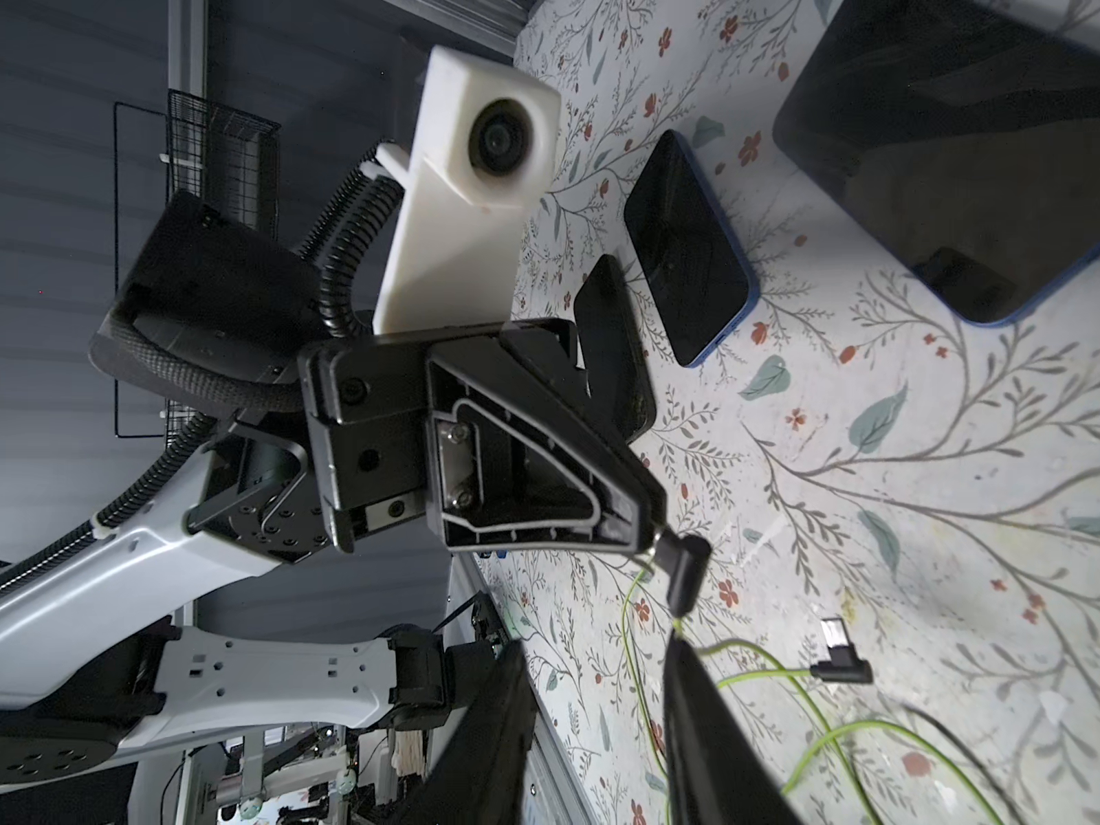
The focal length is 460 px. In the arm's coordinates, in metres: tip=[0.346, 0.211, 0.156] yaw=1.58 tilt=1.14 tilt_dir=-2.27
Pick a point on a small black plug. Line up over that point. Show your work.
Small black plug: pixel (683, 571)
Where the gripper would land: (948, 594)
Gap right in the image ~ 0.007 m, after correcting for the viewing angle (in raw pixels, the point is left of the landing spot)
Gap up in the image ~ 0.018 m
Image right, in the arm's axes = (cos(yaw), sin(yaw)) = (cos(1.58), sin(1.58)) = (-0.009, 1.000)
Image up, in the arm's axes = (-sin(yaw), cos(yaw)) = (-1.000, -0.009)
Move = gap right * image right + gap up * image up = 0.007 * (-0.009, 1.000) + 0.018 * (-1.000, -0.009) = (-0.018, 0.007) m
New position = tip + move = (0.346, 0.211) + (-0.018, 0.007) = (0.328, 0.218) m
Distance to move = sqrt((-0.018)**2 + 0.007**2) = 0.019 m
Lined up before the move (within 0.02 m)? 0.019 < 0.02, so yes
